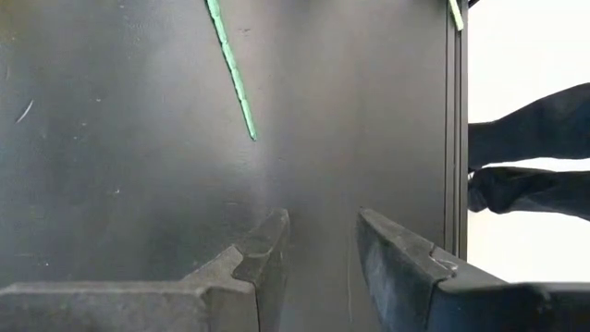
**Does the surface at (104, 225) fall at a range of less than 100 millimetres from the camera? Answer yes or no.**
No.

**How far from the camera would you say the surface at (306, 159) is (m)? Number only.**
0.198

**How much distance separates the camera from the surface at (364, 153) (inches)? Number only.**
8.2

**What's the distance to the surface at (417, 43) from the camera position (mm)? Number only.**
226

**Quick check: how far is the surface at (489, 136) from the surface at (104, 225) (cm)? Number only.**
89.6

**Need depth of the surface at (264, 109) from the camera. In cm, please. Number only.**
19.4

